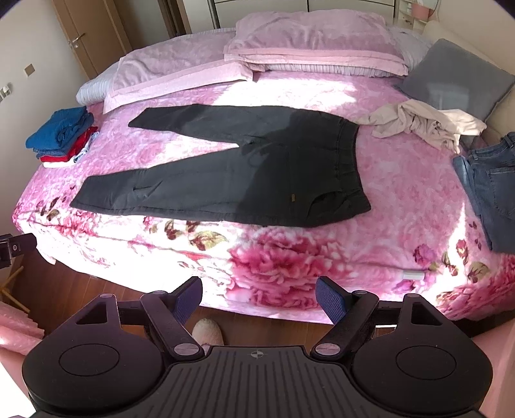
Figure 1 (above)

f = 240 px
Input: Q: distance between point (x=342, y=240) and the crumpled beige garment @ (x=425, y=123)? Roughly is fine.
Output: Around 486 millimetres, point to point.
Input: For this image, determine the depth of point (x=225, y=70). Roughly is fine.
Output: 837 millimetres, roughly.
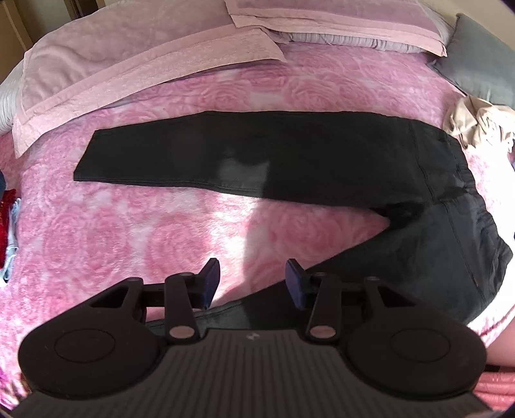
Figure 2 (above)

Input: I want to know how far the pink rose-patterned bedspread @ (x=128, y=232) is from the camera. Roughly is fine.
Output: The pink rose-patterned bedspread @ (x=128, y=232) sits about 344 millimetres away.
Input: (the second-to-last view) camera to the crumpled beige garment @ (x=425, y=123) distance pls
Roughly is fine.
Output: Its depth is about 547 millimetres.
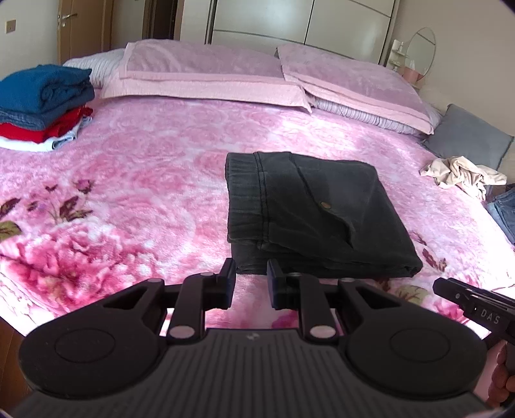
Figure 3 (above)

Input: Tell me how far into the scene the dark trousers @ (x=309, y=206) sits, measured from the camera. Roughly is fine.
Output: Roughly 306 millimetres from the viewpoint.
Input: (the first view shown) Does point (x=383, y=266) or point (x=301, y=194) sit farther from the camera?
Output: I'd go with point (x=301, y=194).
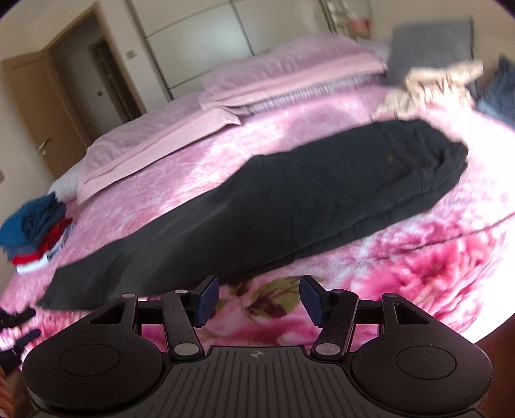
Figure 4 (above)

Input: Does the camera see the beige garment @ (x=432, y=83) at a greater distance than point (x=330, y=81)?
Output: No.
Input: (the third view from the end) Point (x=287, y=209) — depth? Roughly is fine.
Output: Depth: 365 millimetres.
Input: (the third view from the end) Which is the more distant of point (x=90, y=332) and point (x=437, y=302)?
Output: The more distant is point (x=437, y=302).
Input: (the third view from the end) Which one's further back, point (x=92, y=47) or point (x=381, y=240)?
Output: Point (x=92, y=47) is deeper.
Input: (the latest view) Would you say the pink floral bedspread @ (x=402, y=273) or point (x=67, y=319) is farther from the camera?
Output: That would be point (x=67, y=319).
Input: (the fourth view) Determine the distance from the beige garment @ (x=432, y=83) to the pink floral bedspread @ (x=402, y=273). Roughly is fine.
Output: The distance is about 624 millimetres.
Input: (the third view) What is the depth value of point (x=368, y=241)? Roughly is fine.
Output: It's about 290 millimetres away.
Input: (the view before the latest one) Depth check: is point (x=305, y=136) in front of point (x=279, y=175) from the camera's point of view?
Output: No.
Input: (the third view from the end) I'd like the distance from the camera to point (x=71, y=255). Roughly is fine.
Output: Close to 319 millimetres.
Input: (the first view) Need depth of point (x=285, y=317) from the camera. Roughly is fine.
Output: The depth is 637 millimetres.
